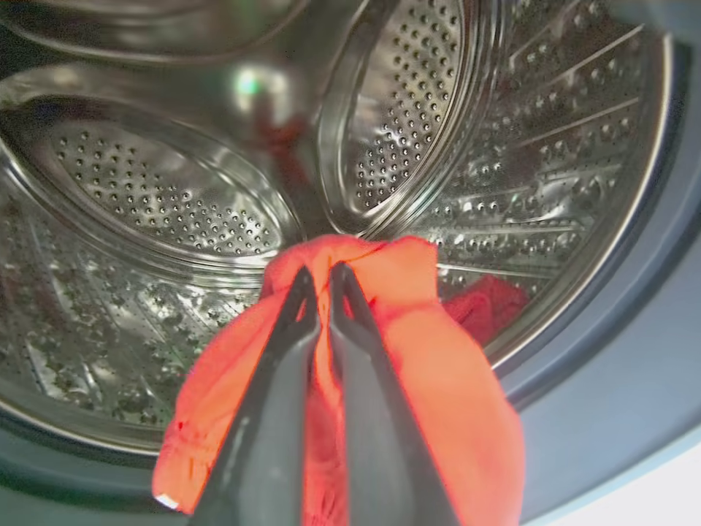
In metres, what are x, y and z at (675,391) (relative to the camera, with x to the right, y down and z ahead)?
(0.163, 0.065, 0.183)

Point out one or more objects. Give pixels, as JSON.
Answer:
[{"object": "drum", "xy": [159, 212]}]

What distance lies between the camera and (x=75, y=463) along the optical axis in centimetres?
15.6

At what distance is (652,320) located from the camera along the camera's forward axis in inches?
7.82

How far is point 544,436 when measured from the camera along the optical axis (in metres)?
0.232

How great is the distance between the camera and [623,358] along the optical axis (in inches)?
8.31

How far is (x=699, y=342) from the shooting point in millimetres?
175

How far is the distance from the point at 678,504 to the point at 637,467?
0.094 metres

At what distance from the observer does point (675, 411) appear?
182 millimetres

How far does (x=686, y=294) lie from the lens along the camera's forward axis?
0.181 metres

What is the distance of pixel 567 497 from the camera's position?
0.209 m

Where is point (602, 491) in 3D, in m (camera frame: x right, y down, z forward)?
(0.138, 0.125, 0.200)
